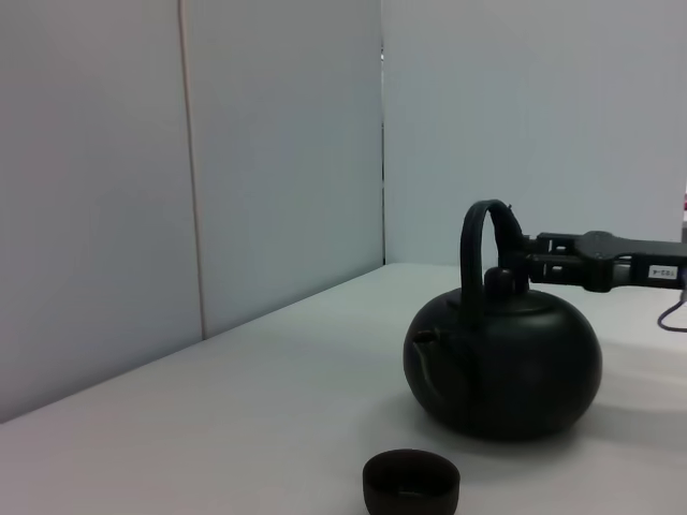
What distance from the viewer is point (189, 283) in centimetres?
65.1

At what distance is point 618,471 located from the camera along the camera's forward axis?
1.304ft

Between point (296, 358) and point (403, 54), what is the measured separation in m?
0.515

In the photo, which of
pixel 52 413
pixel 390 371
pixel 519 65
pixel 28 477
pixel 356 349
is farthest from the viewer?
pixel 519 65

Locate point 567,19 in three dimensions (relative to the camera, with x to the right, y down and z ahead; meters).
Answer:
(0.283, -0.296, 0.811)

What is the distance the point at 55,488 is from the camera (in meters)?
0.402

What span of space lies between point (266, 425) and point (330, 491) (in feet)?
0.333

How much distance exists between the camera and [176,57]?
606 mm

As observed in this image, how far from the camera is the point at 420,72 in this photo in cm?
91.9

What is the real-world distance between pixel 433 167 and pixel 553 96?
0.188 metres

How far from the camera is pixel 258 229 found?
2.408 ft

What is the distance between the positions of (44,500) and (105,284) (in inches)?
8.46

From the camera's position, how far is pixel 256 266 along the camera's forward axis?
73.7 cm

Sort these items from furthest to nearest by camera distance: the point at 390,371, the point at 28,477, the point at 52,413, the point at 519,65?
the point at 519,65 → the point at 390,371 → the point at 52,413 → the point at 28,477

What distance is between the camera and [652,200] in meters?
0.813

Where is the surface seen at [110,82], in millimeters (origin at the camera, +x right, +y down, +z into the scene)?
(-188, -148, 547)

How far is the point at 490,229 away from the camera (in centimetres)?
92.8

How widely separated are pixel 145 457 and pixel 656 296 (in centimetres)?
60.8

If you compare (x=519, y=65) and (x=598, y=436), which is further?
(x=519, y=65)

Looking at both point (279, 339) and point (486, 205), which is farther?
point (279, 339)

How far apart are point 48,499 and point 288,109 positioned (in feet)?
1.641

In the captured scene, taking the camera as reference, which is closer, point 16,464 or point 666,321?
point 16,464

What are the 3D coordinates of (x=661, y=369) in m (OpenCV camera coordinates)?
(0.272, 0.092, 0.553)
